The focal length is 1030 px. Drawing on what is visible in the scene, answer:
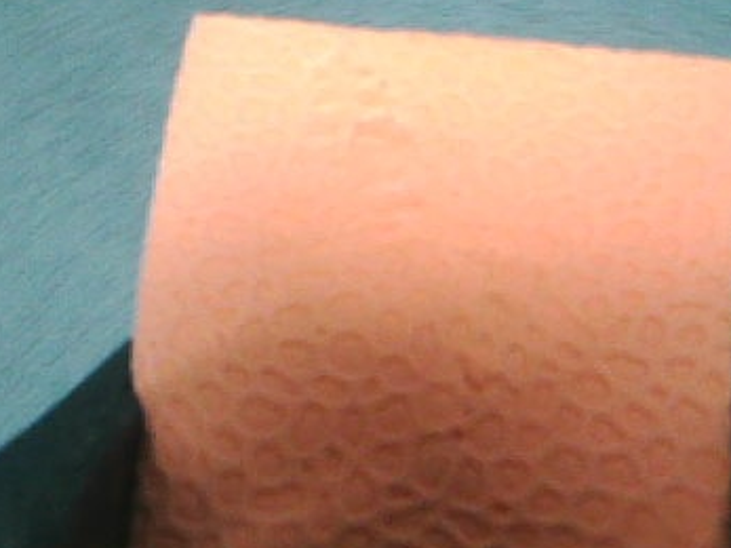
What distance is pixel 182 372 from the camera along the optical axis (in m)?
0.100

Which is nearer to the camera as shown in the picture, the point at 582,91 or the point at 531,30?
the point at 582,91

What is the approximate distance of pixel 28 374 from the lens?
34.2 centimetres

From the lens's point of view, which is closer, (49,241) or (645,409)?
(645,409)

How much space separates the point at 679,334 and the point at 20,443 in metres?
0.059

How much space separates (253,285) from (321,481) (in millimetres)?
19

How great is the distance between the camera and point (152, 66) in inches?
15.77

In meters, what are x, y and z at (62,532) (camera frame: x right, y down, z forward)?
(-0.023, 0.019, 0.083)

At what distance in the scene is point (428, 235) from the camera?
10.0cm

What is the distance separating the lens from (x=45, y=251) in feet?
1.193

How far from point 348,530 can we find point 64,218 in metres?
0.296

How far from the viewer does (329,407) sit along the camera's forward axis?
0.321ft

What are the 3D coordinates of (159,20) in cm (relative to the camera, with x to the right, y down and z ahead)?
(-8.3, -10.2, 41.2)

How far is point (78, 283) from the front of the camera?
1.170 feet

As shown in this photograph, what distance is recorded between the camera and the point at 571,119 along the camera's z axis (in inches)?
3.97

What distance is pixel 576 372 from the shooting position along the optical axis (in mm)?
96

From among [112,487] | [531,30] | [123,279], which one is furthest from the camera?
[531,30]

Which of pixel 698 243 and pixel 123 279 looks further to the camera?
pixel 123 279

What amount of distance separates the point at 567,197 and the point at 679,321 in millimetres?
16

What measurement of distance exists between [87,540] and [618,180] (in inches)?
2.24

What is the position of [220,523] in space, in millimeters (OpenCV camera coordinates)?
(-13, 22, 98)

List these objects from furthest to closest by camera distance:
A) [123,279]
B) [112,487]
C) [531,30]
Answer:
[531,30] → [123,279] → [112,487]
